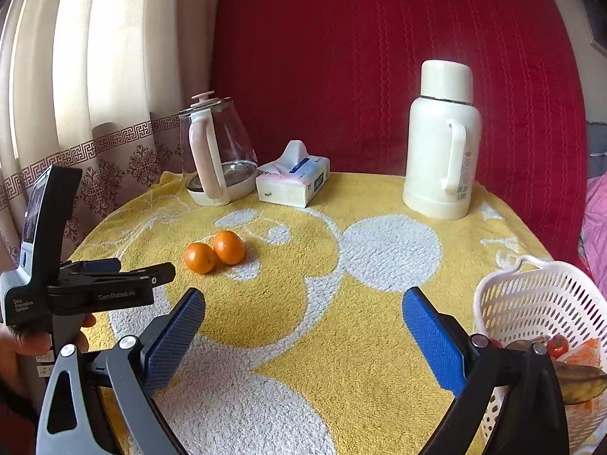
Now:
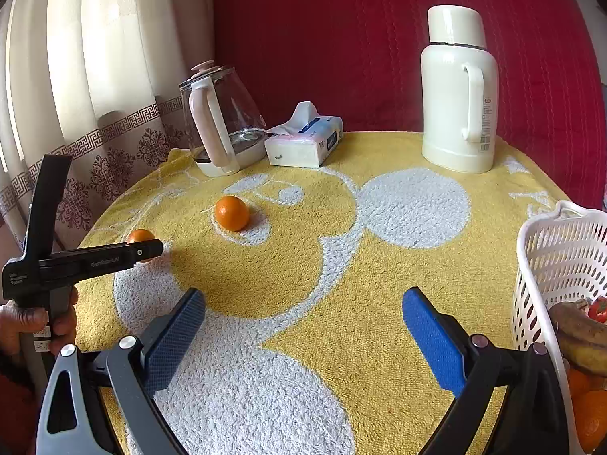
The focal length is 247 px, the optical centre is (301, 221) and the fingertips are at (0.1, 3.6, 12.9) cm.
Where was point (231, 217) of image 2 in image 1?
[229, 253]
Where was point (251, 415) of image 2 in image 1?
[246, 429]
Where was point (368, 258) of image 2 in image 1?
[347, 299]
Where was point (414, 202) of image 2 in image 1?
[391, 248]
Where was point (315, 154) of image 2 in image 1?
[303, 195]
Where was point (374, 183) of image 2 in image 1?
[355, 228]
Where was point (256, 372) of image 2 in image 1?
[250, 393]
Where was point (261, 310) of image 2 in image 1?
[252, 340]
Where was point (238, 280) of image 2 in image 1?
[231, 311]
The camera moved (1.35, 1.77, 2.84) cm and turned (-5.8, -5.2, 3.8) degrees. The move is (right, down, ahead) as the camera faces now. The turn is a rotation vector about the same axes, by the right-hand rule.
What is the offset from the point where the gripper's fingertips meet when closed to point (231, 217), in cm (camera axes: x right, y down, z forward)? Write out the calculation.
Same point in image 1: (229, 253)
Lens distortion: too large to triangulate
Depth ≈ 26.2 cm
Right of the camera ≈ -7.6 cm
Down from the camera ≈ -0.4 cm
Offset = (right, down, depth) - fingertips = (-7.6, -0.4, 26.2) - (0.1, 3.6, 12.9) = (-7.7, -4.0, 13.3) cm
Between the fingers? no
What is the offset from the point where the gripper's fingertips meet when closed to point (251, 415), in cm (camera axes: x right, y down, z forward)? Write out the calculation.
Same point in image 1: (246, 429)
Lens distortion: large, but it has little effect on this depth
With the camera's turn undone = (246, 429) rotated by (5.8, 5.2, -3.8) degrees = (284, 389)
Disparity in x = 284 - 251 = 33 px
Pixels from centre = 284 - 301 = -17 px
Depth = (focal length * move right - pixels from centre * move ahead) / disparity = (247 * 1.35 - (-17) * 2.84) / 33 = (333.45 - (-48.28)) / 33 = 381.73 / 33 = 11.6 cm
Right of the camera ≈ -3.1 cm
Down from the camera ≈ 12.0 cm
Offset = (right, down, depth) - fingertips = (-3.1, 12.0, 11.6) - (0.1, 3.6, 12.9) = (-3.2, 8.4, -1.3) cm
Between the fingers? no
